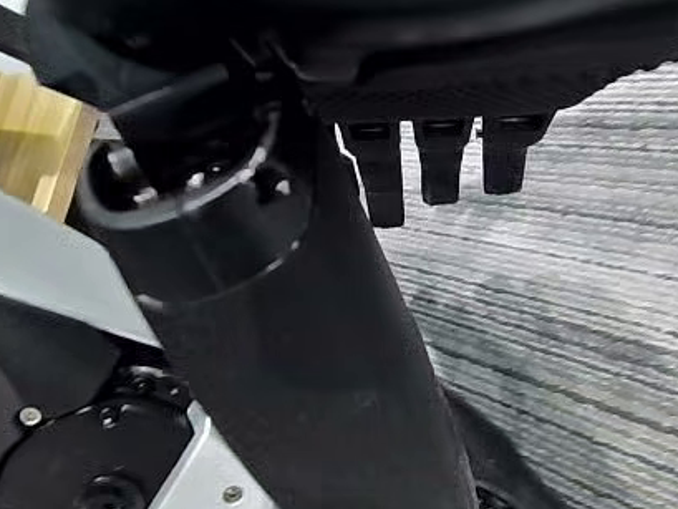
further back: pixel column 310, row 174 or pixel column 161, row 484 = pixel column 161, row 484
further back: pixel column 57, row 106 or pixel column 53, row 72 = pixel column 57, row 106
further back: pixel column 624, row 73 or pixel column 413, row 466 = pixel column 413, row 466
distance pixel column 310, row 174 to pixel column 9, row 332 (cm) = 8
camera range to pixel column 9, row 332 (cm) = 11
